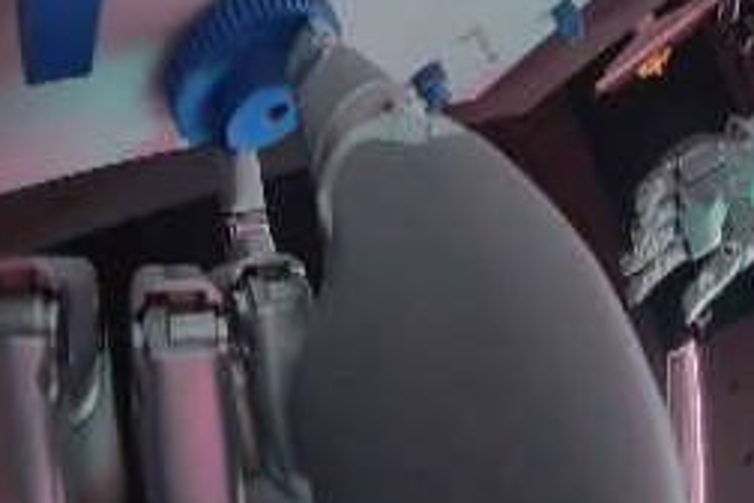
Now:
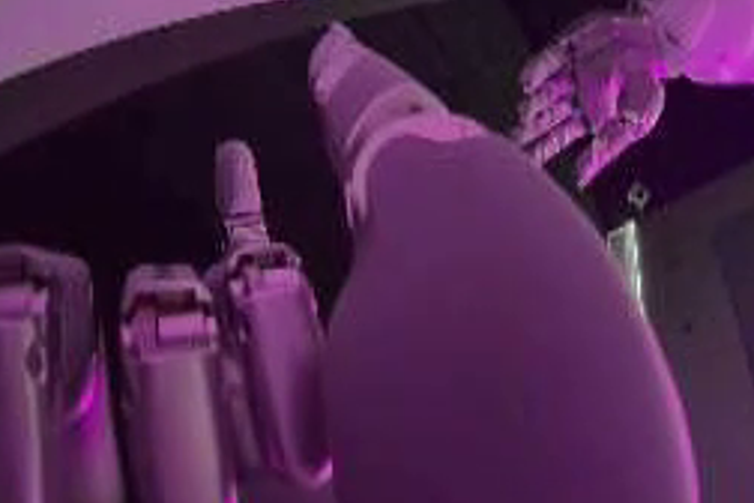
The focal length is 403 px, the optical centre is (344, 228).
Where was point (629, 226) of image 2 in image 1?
[690, 345]
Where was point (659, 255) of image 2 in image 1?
[720, 376]
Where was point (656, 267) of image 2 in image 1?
[716, 388]
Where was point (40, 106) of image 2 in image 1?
[151, 189]
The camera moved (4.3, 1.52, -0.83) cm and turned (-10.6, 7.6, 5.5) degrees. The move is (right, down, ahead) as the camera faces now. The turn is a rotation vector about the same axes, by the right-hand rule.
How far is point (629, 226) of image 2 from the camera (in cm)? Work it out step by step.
In image 1: (690, 345)
Lens distortion: too large to triangulate
Depth by eye ≈ 240.2 cm
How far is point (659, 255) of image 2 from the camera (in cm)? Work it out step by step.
In image 1: (720, 376)
Lens distortion: too large to triangulate
Depth by eye ≈ 206.6 cm
